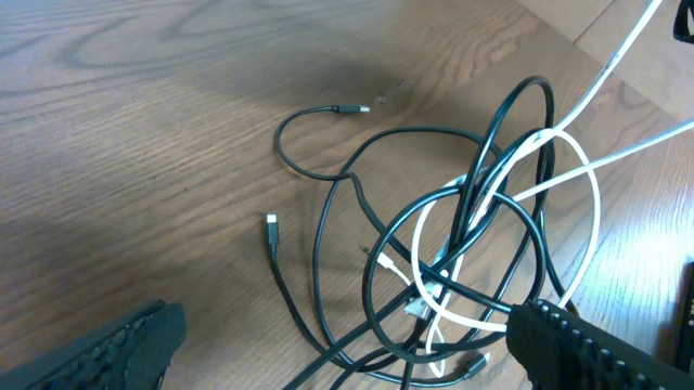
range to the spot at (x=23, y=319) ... 23 centimetres
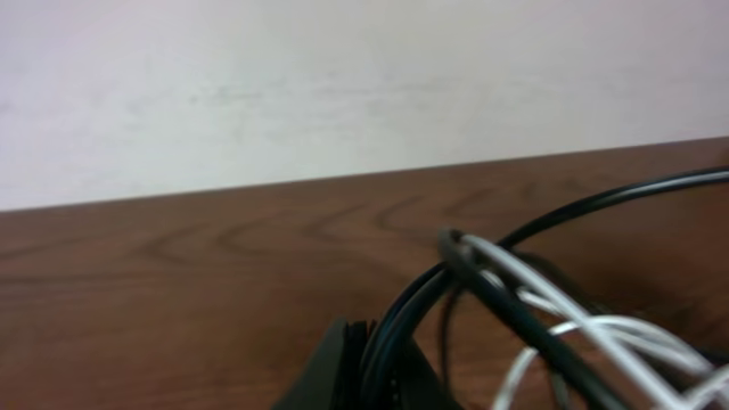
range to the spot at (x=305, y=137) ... 51 centimetres
